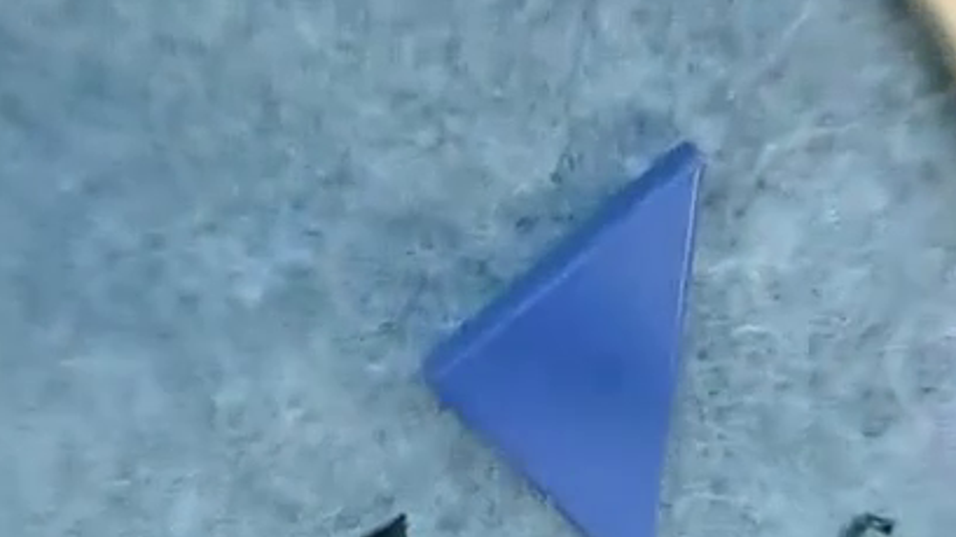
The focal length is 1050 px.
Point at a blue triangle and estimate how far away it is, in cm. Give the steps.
Pixel: (562, 370)
Endpoints: (454, 333), (678, 364)
Size in the image = √((678 - 454)² + (364 - 333)²) = 226 px
True size ≈ 3.1 cm
Distance = focal length × true size / size in the image = 1050 × 3.1 / 226 = 14.4 cm
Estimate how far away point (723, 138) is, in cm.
14.0
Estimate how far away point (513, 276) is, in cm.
14.8
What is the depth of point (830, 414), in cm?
15.7
